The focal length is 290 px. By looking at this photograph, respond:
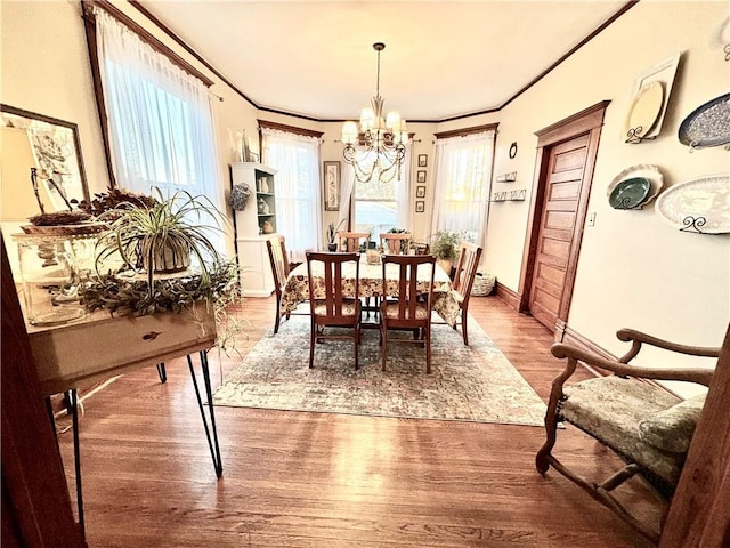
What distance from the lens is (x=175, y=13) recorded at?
2336 millimetres

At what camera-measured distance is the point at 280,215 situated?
4824 mm

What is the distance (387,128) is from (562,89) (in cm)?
183

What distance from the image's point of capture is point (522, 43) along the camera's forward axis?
2641 mm

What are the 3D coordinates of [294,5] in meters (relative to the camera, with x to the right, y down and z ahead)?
(-0.52, -1.98, 2.17)

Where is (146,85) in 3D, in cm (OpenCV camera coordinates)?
(-177, -153, 239)

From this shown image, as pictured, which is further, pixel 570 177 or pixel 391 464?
pixel 570 177

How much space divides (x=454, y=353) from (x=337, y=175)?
3.76 m

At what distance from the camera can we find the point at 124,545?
115 cm

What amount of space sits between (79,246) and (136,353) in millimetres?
487

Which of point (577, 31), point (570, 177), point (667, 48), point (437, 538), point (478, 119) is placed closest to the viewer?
point (437, 538)

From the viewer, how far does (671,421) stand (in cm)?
100

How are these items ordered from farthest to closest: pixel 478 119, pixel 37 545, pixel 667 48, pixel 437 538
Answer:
pixel 478 119, pixel 667 48, pixel 437 538, pixel 37 545

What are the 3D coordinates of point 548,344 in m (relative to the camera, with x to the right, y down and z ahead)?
(1.79, 0.69, 2.88)

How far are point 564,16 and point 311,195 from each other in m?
3.79

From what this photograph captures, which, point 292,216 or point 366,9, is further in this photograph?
point 292,216

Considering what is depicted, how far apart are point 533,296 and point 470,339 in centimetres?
123

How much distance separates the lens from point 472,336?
3.03 metres

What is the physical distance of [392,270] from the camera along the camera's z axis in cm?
268

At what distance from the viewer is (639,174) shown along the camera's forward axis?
6.69 ft

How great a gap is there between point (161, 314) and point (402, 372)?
179cm

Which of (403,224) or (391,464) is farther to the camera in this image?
(403,224)

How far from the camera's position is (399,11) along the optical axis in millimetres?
2215
